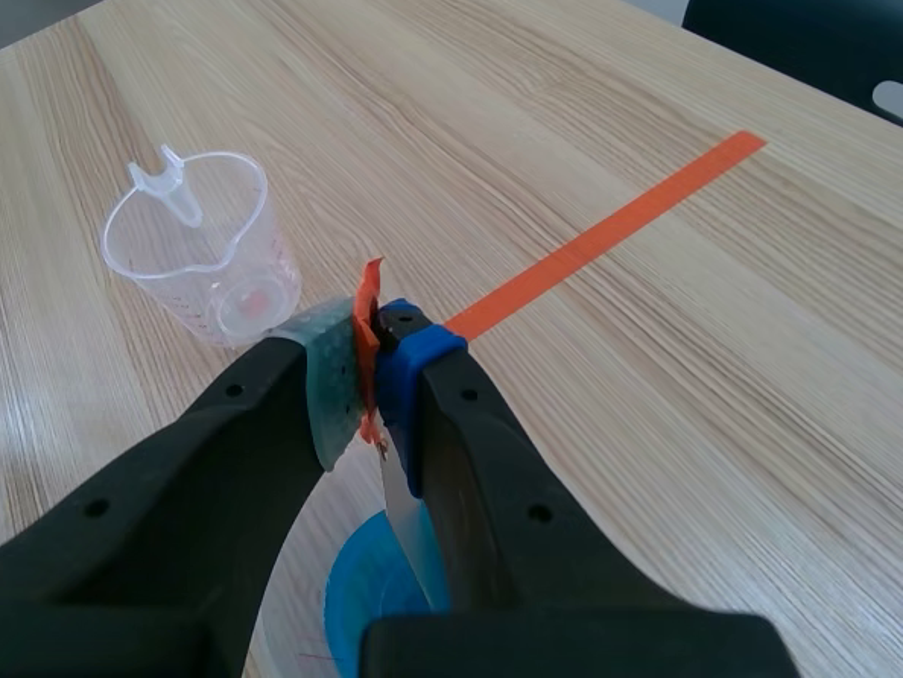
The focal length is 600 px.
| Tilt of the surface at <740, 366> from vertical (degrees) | 90 degrees |
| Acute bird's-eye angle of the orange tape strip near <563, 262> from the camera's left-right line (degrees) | 34 degrees |
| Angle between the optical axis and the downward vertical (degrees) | 33 degrees |
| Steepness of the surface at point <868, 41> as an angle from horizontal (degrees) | 67 degrees |
